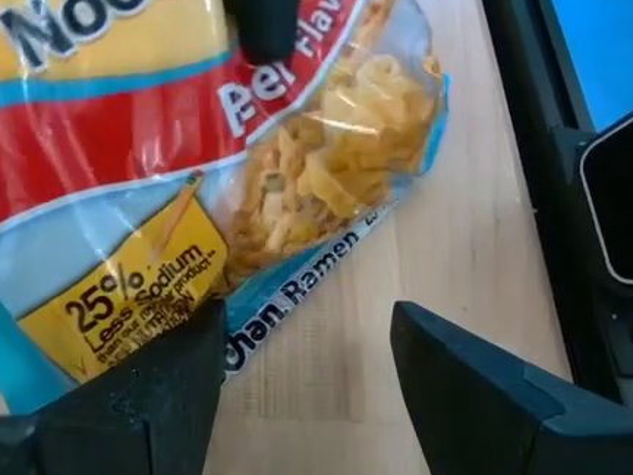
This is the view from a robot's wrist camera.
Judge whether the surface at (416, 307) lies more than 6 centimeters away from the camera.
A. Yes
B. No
A. Yes

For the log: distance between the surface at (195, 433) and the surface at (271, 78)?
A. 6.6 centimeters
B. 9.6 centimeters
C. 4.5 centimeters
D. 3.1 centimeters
A. 6.6 centimeters

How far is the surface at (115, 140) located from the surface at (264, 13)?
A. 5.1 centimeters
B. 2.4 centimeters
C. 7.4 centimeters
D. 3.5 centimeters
D. 3.5 centimeters

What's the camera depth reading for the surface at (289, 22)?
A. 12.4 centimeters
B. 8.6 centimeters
B. 8.6 centimeters

